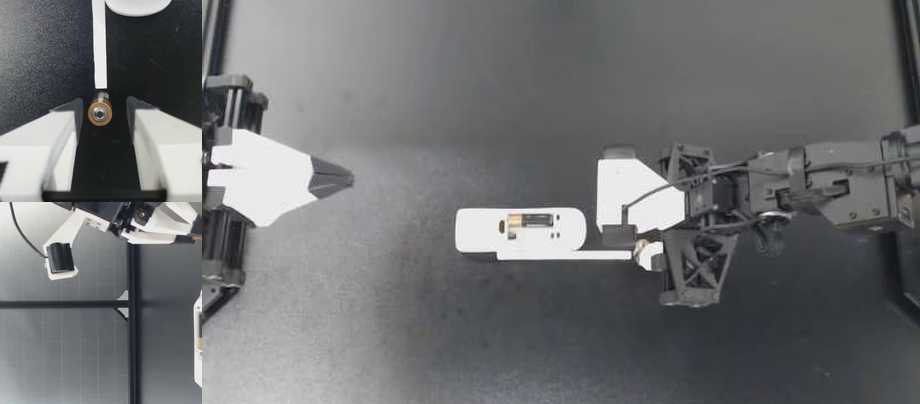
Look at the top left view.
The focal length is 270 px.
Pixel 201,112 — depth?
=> 20 centimeters.
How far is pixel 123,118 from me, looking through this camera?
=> 20 centimeters.
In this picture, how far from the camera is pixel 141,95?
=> 20 centimeters.
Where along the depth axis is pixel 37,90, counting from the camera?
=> 20 centimeters.
